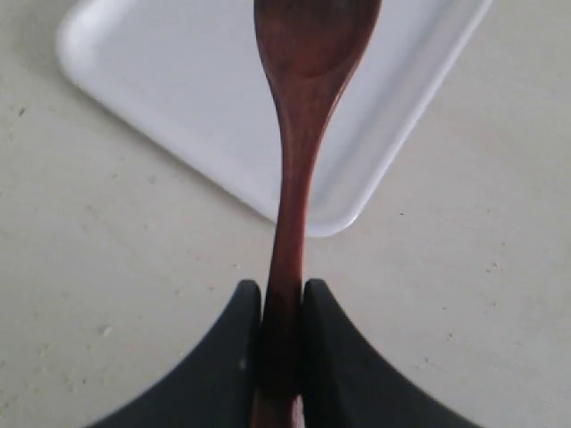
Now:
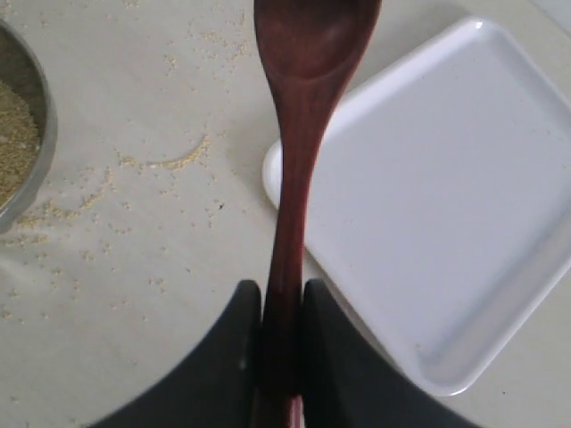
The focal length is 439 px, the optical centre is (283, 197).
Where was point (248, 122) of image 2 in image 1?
[30, 6]
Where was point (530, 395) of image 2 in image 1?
[430, 208]
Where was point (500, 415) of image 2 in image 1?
[402, 237]
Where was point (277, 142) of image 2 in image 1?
[65, 16]
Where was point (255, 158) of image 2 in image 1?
[50, 45]
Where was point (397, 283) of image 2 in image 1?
[258, 138]
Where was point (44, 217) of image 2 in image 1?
out of view
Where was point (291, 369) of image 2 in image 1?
on the gripper
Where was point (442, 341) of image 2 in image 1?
[322, 183]
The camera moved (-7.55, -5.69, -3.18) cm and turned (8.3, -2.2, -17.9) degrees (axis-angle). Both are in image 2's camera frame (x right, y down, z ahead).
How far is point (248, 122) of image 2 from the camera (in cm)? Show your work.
In image 1: (30, 6)
Lens distortion: small
Without the rotation = (30, 6) rotated by (-8.3, 2.2, 17.9) degrees = (121, 20)
Parallax in x = 121 - 248 = -127 px
Pixels from centre = 121 - 283 = -162 px
Depth = (focal length * move right - pixels from centre * move ahead) / parallax = (439 * (-7.55) - (-162) * (-3.18)) / (-127) = (-3314.45 - 515.16) / (-127) = -3829.61 / (-127) = 30.2 cm
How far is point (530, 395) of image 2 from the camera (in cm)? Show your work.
In image 1: (430, 208)
Lens distortion: small
Without the rotation = (430, 208) rotated by (-8.3, 2.2, 17.9) degrees = (431, 321)
Parallax in x = 431 - 530 = -99 px
Pixels from centre = 431 - 283 = 148 px
Depth = (focal length * move right - pixels from centre * move ahead) / parallax = (439 * (-7.55) - 148 * (-3.18)) / (-99) = (-3314.45 - (-470.64)) / (-99) = -2843.81 / (-99) = 28.7 cm
